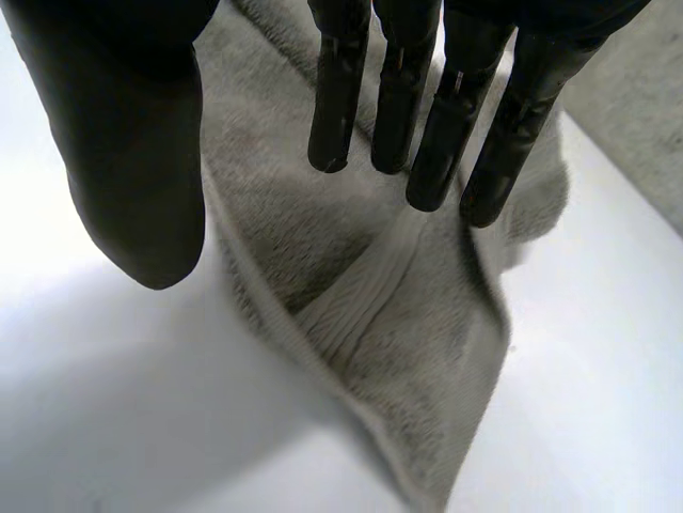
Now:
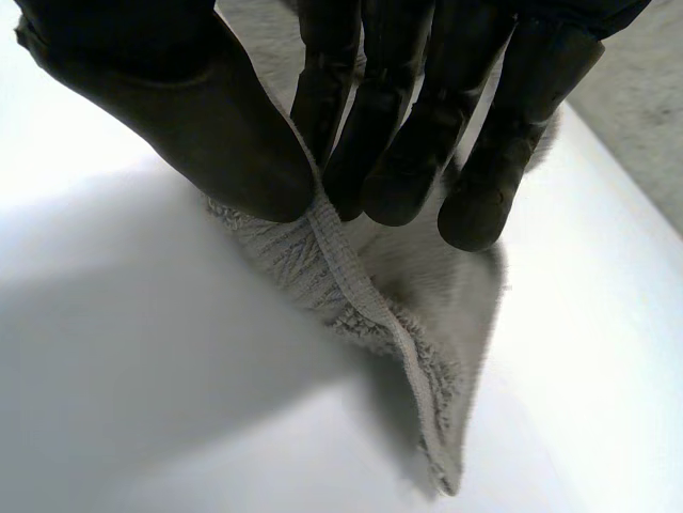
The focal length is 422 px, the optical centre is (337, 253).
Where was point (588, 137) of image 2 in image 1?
[604, 165]
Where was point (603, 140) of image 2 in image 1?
[619, 166]
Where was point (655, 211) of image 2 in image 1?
[674, 235]
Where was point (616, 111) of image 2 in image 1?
[631, 139]
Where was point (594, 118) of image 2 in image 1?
[610, 145]
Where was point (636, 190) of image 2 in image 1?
[654, 216]
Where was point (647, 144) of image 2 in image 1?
[663, 170]
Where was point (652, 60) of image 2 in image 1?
[664, 91]
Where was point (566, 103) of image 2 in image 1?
[581, 132]
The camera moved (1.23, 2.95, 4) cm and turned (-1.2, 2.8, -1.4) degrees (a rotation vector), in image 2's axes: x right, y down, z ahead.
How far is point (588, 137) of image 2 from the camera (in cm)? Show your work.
Match in image 1: (604, 165)
Lens distortion: small
Without the rotation = (604, 165) rotated by (1.2, -2.8, 1.4) degrees = (579, 165)
Shift in y = 165 − 137 = 28 px
Pixels from centre = 165 − 253 = -88 px
Depth = (focal length × move down − pixels from centre × move ahead) ÷ shift = (422 × 2.95 − (-88) × 4) ÷ 28 = (1244.9 − (-352)) ÷ 28 = 1596.9 ÷ 28 = 57.0 cm
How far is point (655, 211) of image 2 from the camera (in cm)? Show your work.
Match in image 1: (674, 235)
Lens distortion: small
Without the rotation = (674, 235) rotated by (1.2, -2.8, 1.4) degrees = (642, 235)
Shift in y = 235 − 211 = 24 px
Pixels from centre = 235 − 253 = -18 px
Depth = (focal length × move down − pixels from centre × move ahead) ÷ shift = (422 × 2.95 − (-18) × 4) ÷ 24 = (1244.9 − (-72)) ÷ 24 = 1316.9 ÷ 24 = 54.9 cm
